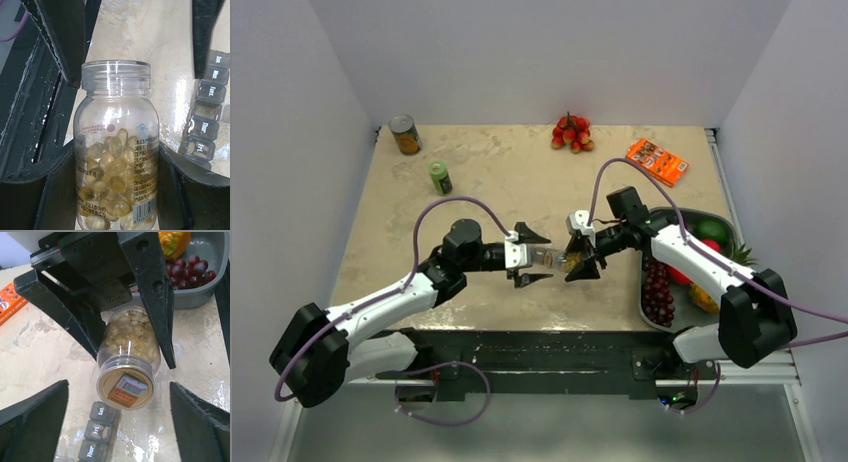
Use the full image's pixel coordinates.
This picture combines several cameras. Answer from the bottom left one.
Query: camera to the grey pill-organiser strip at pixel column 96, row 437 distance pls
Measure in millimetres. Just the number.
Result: 299
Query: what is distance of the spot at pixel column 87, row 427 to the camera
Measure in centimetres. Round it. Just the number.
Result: 31
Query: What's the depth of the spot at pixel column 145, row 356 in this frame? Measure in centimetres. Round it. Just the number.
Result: 15
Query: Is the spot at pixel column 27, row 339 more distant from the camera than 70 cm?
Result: No.
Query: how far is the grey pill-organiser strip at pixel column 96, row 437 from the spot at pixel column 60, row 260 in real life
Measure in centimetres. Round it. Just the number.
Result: 24
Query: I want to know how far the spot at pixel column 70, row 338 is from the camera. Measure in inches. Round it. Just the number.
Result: 18
